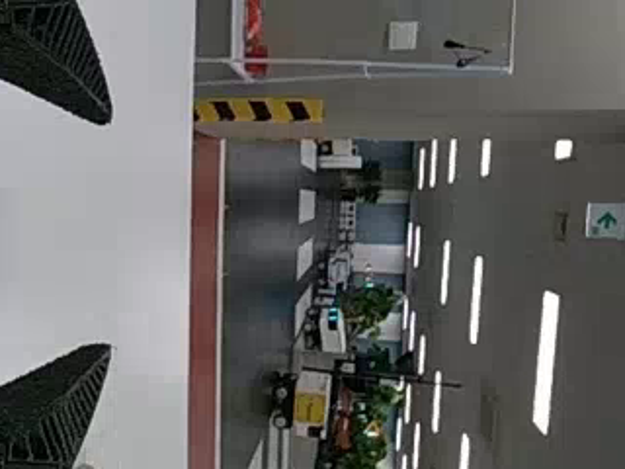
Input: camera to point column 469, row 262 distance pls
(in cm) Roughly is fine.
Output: 677 cm
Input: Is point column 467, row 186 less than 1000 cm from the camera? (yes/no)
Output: yes
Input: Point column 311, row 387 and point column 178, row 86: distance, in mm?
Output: 5165 mm
